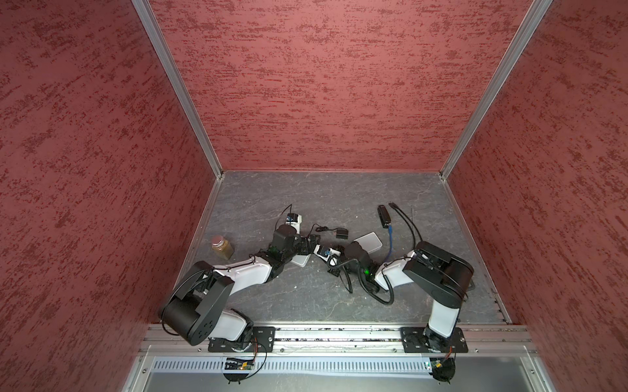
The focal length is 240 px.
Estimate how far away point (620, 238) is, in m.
0.538
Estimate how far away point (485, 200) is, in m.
0.976
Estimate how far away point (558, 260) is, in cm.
67.4
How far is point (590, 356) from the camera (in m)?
0.594
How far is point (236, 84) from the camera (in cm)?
91.4
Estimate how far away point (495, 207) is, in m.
0.924
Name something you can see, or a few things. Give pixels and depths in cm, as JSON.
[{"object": "spice jar with brown contents", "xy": [224, 247], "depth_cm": 87.0}]
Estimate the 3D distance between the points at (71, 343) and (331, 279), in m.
0.692
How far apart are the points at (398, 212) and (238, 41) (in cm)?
91.3
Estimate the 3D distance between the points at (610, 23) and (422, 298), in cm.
88.9
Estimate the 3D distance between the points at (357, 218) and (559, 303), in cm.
67.4
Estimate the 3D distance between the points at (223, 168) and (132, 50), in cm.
63.2
